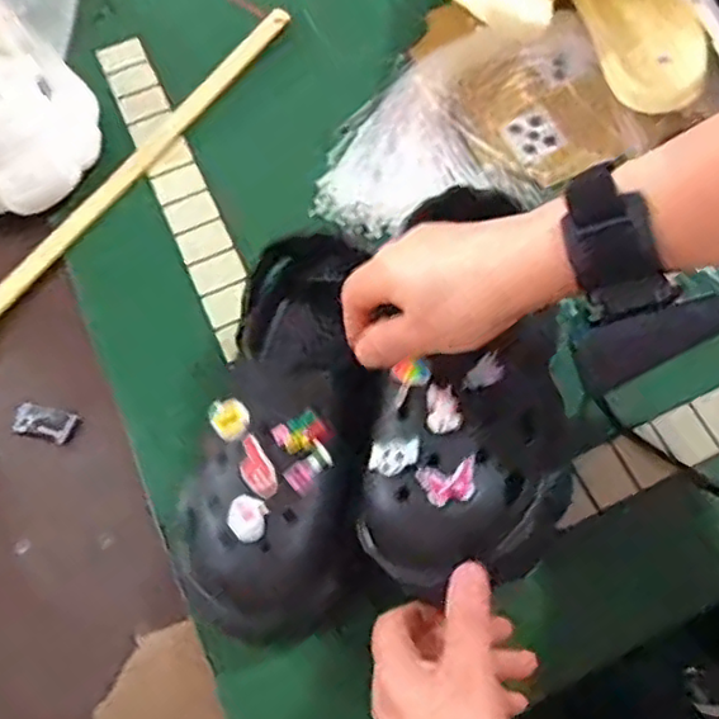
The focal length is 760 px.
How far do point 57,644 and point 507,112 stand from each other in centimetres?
50.8

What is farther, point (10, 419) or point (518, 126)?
point (518, 126)

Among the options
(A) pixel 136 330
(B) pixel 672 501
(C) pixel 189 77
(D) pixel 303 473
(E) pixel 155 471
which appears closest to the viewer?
(D) pixel 303 473

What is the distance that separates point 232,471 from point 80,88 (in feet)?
1.207

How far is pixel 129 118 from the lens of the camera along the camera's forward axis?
2.223 feet

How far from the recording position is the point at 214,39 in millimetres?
701

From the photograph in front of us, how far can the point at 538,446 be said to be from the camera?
40.9 cm

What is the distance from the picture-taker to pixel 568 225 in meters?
0.315

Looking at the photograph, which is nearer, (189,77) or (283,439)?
(283,439)

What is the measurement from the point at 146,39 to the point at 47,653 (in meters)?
0.512

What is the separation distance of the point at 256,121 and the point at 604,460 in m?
0.404

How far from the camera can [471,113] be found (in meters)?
0.609

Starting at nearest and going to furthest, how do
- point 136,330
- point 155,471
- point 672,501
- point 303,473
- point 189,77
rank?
point 303,473, point 672,501, point 155,471, point 136,330, point 189,77

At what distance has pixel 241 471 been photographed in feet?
1.418

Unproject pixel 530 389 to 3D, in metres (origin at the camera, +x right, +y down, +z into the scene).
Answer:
(0.097, 0.018, 0.417)

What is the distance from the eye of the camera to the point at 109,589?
513 mm

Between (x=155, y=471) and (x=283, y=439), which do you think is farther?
(x=155, y=471)

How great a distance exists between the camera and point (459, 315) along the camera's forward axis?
364 mm

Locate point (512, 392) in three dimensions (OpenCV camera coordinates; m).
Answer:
(0.086, 0.019, 0.412)

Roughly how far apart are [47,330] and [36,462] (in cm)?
10.4

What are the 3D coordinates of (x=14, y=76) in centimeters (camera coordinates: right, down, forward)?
(-25.0, -20.6, 61.1)

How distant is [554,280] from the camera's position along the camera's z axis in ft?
1.087

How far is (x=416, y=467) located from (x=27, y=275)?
37.6cm
